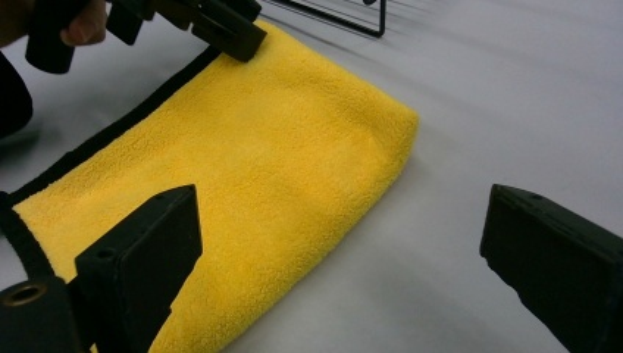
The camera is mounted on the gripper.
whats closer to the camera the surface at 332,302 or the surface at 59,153 The surface at 332,302, by the look of it.
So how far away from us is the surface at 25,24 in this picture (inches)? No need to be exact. Looks like 8 in.
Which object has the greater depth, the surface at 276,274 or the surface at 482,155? Looks like the surface at 482,155.
